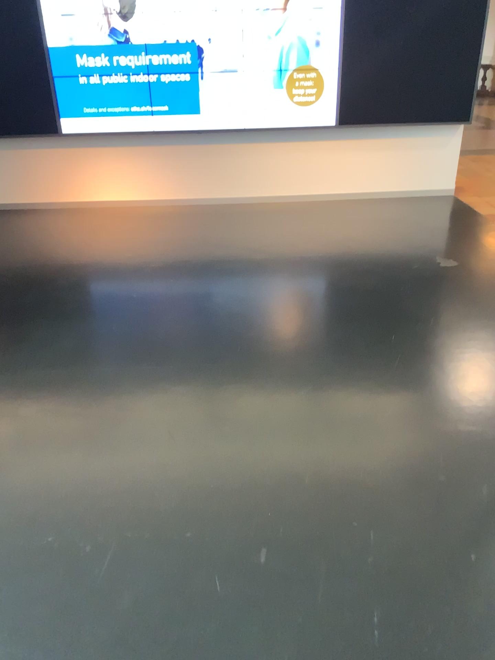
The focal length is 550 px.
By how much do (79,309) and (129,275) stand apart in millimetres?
729

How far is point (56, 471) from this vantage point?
2592mm

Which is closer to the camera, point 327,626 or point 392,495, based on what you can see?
point 327,626

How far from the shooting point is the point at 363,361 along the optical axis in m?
3.49

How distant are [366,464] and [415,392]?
2.41ft

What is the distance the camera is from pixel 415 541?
2.20m

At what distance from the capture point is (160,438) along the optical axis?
281 centimetres

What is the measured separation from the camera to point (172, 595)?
2.00 m

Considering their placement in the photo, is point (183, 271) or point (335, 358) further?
point (183, 271)

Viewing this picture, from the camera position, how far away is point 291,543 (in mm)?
2201

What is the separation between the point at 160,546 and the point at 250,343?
1.74 meters

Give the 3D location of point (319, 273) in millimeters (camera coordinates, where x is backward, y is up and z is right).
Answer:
(-4797, 434, 642)

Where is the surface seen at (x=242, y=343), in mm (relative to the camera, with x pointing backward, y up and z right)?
(-3723, -137, -28)

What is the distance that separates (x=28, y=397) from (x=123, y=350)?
2.26 feet

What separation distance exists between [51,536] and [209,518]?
65cm

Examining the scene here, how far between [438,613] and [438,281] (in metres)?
3.15

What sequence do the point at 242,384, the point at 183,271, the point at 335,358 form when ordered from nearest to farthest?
the point at 242,384 < the point at 335,358 < the point at 183,271

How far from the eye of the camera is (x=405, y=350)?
359cm

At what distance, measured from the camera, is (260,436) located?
111 inches

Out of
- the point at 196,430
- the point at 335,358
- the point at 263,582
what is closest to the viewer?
the point at 263,582

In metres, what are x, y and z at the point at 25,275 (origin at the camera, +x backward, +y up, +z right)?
(-4.87, 0.42, -1.96)

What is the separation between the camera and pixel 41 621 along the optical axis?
1.92m

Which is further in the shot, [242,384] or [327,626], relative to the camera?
[242,384]
